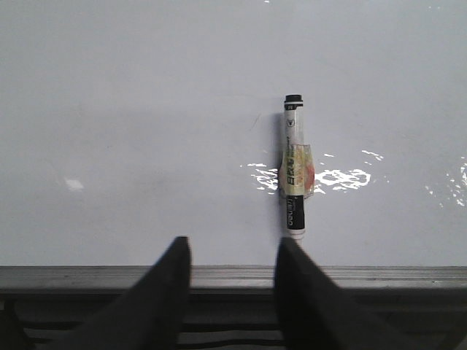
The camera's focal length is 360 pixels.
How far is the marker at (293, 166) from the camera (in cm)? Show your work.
True size ≈ 1.5 cm
Opposite edges: (285, 166), (304, 167)
Size in the image = √((304 - 285)² + (167 - 166)²) = 19 px
Distance = focal length × true size / size in the image = 360 × 1.5 / 19 = 28.4 cm
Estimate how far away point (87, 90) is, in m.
0.310
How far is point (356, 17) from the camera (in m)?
0.310
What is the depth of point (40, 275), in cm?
30.9
